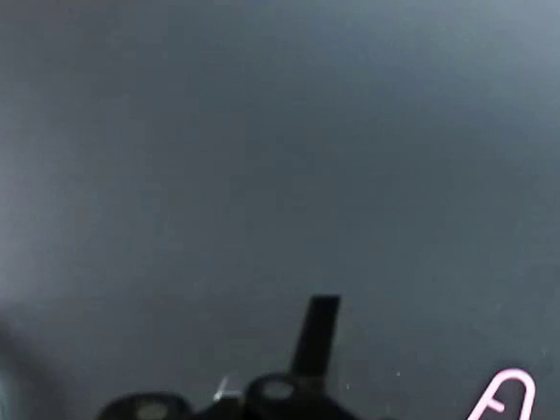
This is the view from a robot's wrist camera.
Let me check the distance from pixel (300,173) to pixel (141,399). (Unit: cm)

48.1

What is the direct line distance between pixel (296,19) and pixel (1,129) (cm)?

25.6

Work out which of pixel (1,129) and pixel (141,399) is closer to the camera.

pixel (141,399)

For this image, determine the depth of pixel (441,255). (Unit: cm)

57.7

Estimate how far from the lens pixel (296,19) is. (Unit: cm)

57.2

Give me the range from the camera to pixel (242,338). (Unit: cm)

61.6

